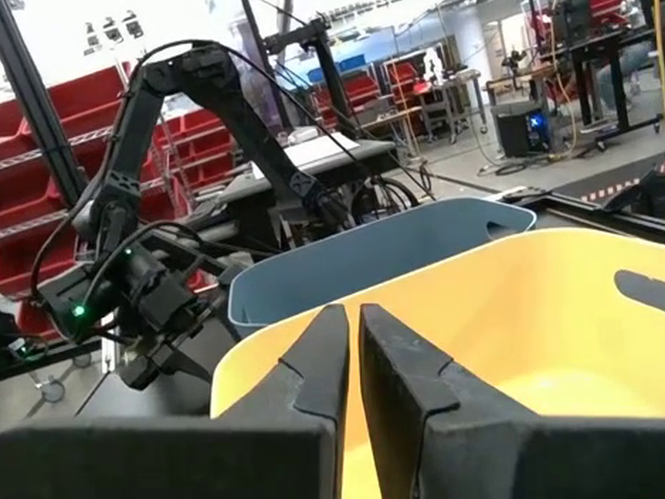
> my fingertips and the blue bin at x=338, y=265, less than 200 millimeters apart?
No.
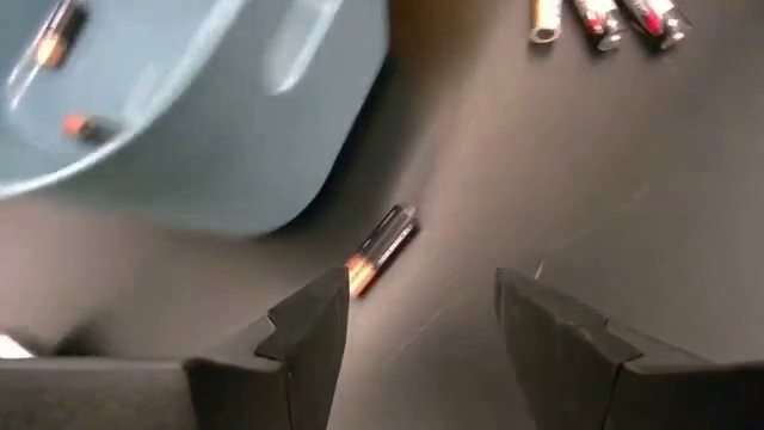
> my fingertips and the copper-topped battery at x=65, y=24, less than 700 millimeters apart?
Yes.
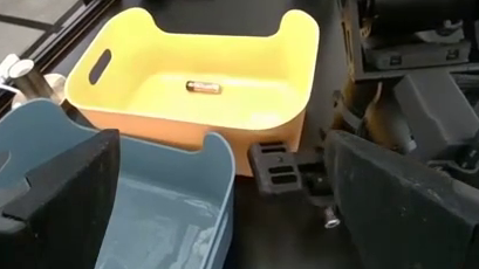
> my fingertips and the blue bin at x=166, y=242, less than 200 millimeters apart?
No.
